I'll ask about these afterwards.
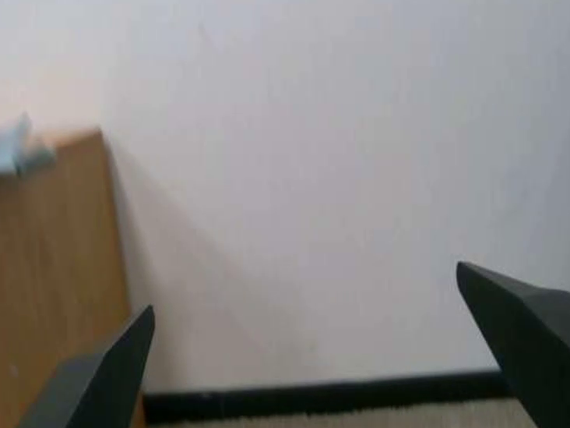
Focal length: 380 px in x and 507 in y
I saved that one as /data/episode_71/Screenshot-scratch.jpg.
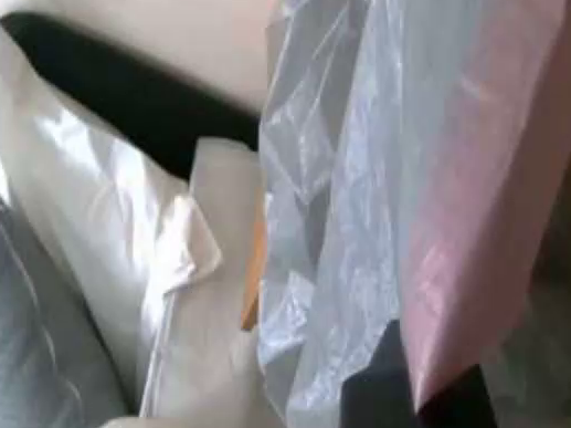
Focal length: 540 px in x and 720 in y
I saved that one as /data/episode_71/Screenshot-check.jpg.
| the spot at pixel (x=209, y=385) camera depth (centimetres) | 67.2 |
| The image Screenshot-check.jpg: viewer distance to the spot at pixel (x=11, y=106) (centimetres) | 80.9 |
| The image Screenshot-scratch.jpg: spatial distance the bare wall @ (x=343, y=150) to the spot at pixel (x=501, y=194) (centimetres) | 27.5 |
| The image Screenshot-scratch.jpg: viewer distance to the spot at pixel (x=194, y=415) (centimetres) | 72.7 |
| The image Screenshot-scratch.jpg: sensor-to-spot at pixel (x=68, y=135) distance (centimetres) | 57.9 |
